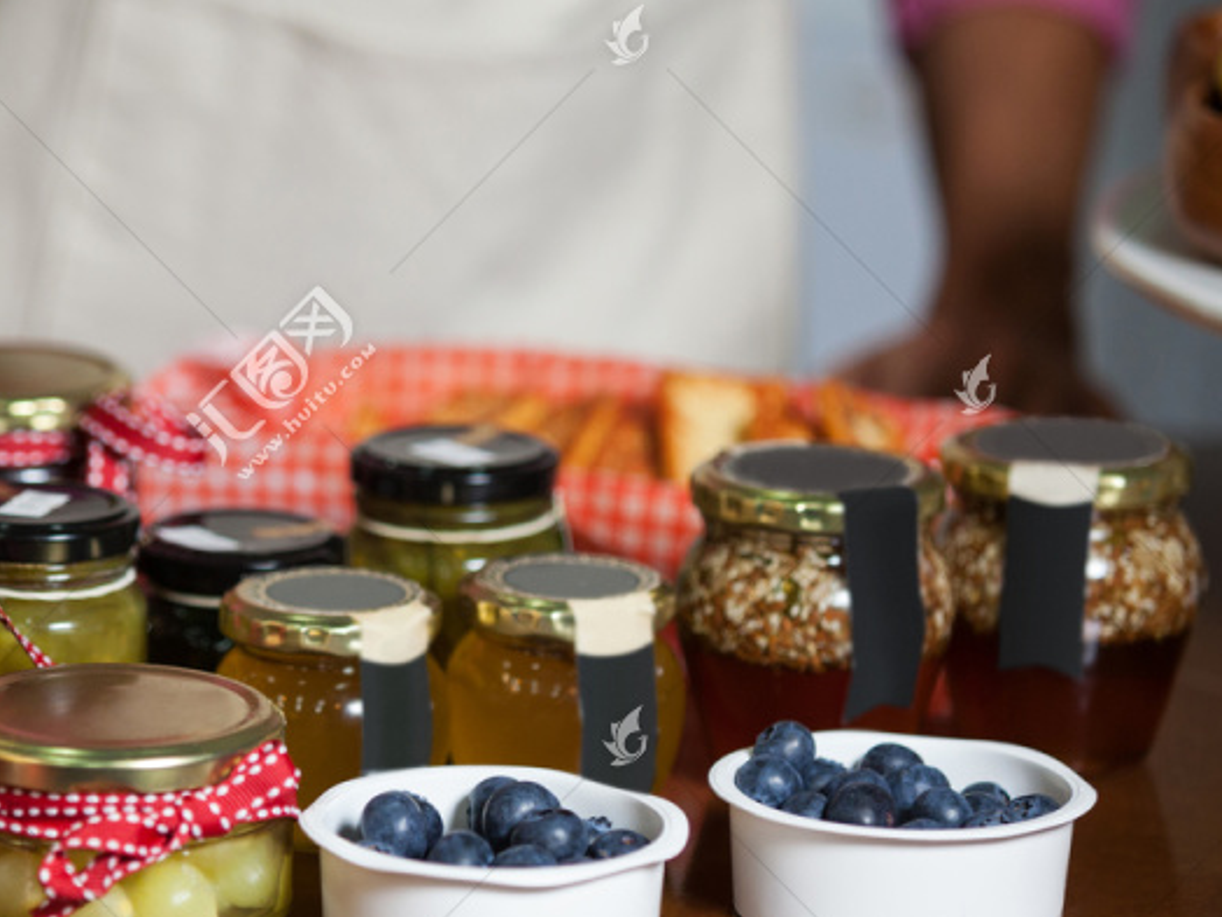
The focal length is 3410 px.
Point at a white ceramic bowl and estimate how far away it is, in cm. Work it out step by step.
Pixel: (910, 862)
Opposite edges: (733, 871), (1069, 848)
Size in pixels = sqrt((1069 - 733)^2 + (871 - 848)^2) = 337 px
Real size: about 8.4 cm
Depth = focal length * real size / size in pixels = 3410 * 8.4 / 337 = 85.0 cm
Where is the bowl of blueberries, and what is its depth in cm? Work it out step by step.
Pixel: (493, 880)
Opposite edges: (325, 876), (661, 885)
Size in pixels = sqrt((661 - 325)^2 + (885 - 876)^2) = 336 px
Real size: about 8.2 cm
Depth = focal length * real size / size in pixels = 3410 * 8.2 / 336 = 83.2 cm
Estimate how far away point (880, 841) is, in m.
0.84
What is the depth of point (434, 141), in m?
1.44
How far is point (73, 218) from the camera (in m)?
1.42
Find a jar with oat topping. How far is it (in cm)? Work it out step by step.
Pixel: (1069, 582)
Opposite edges: (1064, 418), (1078, 768)
Size in pixels = sqrt((1078 - 1064)^2 + (768 - 418)^2) = 350 px
Real size: about 10.1 cm
Depth = focal length * real size / size in pixels = 3410 * 10.1 / 350 = 98.4 cm
